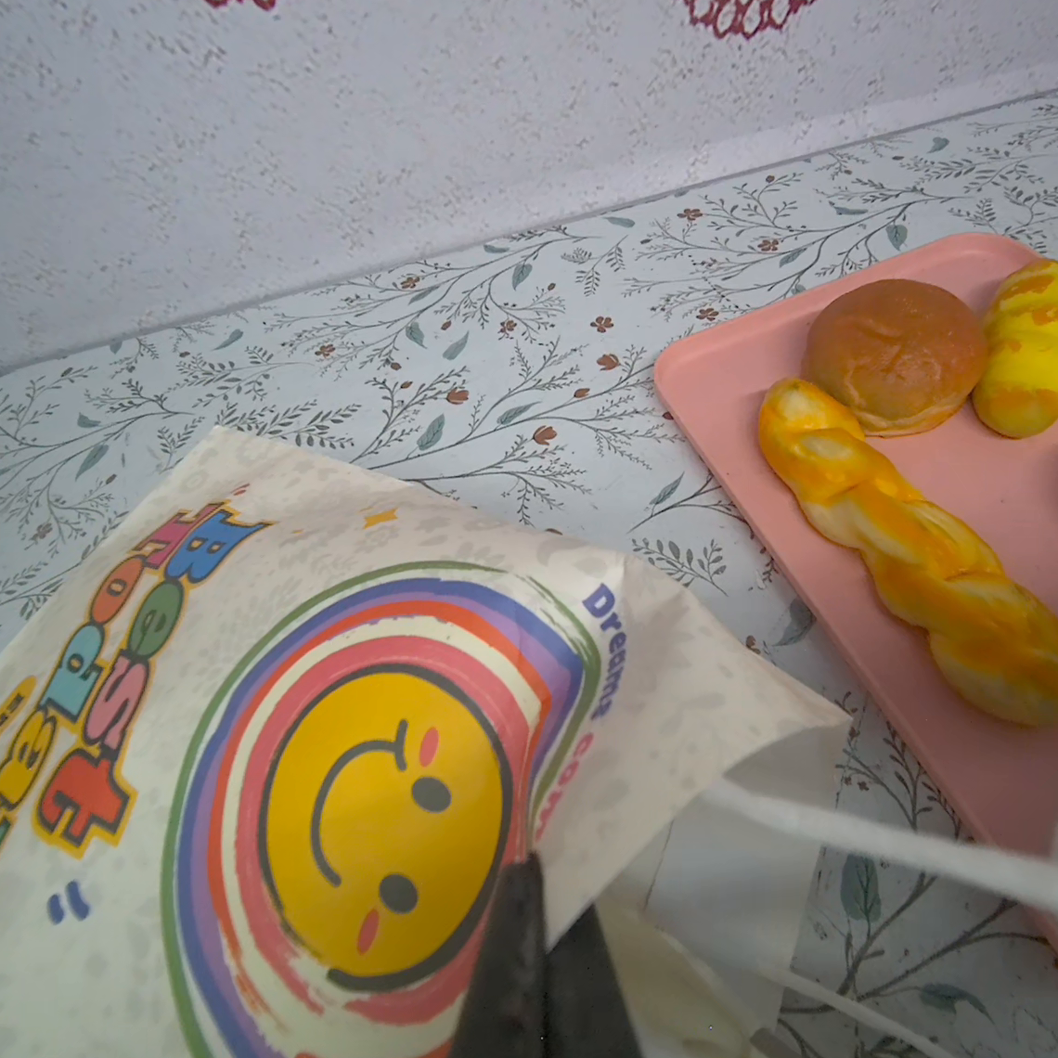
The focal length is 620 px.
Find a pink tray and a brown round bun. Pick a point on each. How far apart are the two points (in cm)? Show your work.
Pink tray: pixel (1023, 509), depth: about 31.9 cm
Brown round bun: pixel (893, 355), depth: about 33.3 cm
Gap in the image plane: about 9.7 cm
Depth gap = 33.3 - 31.9 = 1.4 cm
Distance = sqrt(gap in the image plane^2 + depth gap^2) = sqrt(9.7^2 + 1.4^2) = 9.8 cm
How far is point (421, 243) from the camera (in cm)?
56.1
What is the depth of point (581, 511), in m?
0.362
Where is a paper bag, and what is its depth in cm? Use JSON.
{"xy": [88, 759], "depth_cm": 14.9}
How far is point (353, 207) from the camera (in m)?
0.534
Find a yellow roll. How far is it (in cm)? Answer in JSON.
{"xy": [1046, 351], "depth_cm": 33.2}
